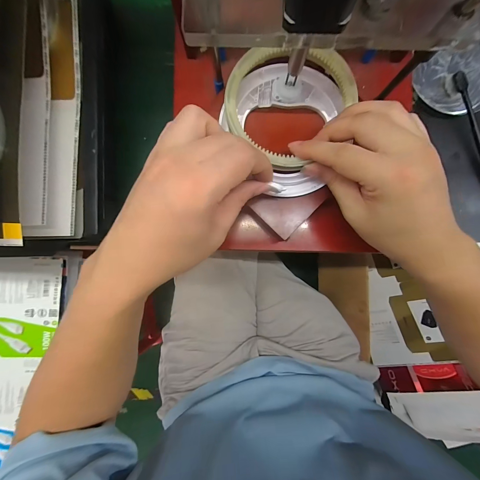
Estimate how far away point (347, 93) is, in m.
0.220
